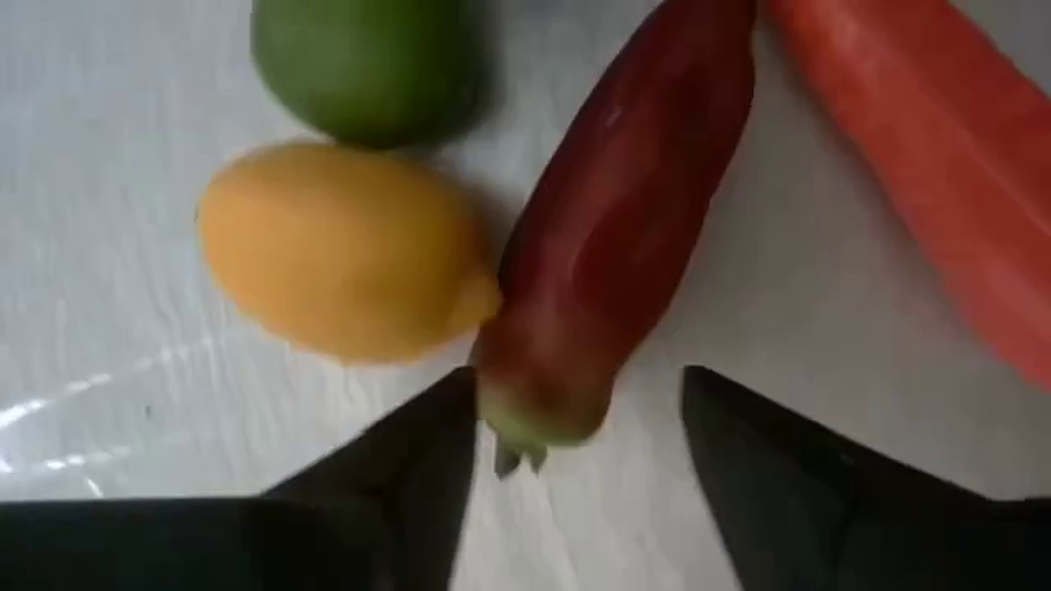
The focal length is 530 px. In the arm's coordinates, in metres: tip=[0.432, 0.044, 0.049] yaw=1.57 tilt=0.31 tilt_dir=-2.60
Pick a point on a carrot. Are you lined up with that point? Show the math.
Carrot: pixel (920, 150)
Spot straight below the gripper: (582, 383)
Error right in the image ~ 0.075 m
Error up in the image ~ 0.052 m
Image right, in the arm's axes = (cos(yaw), sin(yaw)) = (cos(1.57), sin(1.57)) = (0.001, 1.000)
Image up, in the arm's axes = (-sin(yaw), cos(yaw)) = (-1.000, 0.001)
Move = error right * image right + error up * image up = 0.075 * (0.001, 1.000) + 0.052 * (-1.000, 0.001) = (-0.052, 0.075) m
Target = tip + move = (0.432, 0.044) + (-0.052, 0.075) = (0.380, 0.119) m
Distance to move = sqrt((-0.052)**2 + 0.075**2) = 0.091 m
Lined up (within 0.02 m)? 0.091 >= 0.02, so no
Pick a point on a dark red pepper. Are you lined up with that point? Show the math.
Dark red pepper: pixel (616, 232)
Spot straight below the gripper: (582, 383)
Error right in the image ~ 0.007 m
Error up in the image ~ 0.034 m
Image right, in the arm's axes = (cos(yaw), sin(yaw)) = (cos(1.57), sin(1.57)) = (0.001, 1.000)
Image up, in the arm's axes = (-sin(yaw), cos(yaw)) = (-1.000, 0.001)
Move = error right * image right + error up * image up = 0.007 * (0.001, 1.000) + 0.034 * (-1.000, 0.001) = (-0.034, 0.007) m
Target = tip + move = (0.432, 0.044) + (-0.034, 0.007) = (0.398, 0.051) m
Distance to move = sqrt((-0.034)**2 + 0.007**2) = 0.035 m
Lined up (within 0.02 m)? 0.035 >= 0.02, so no
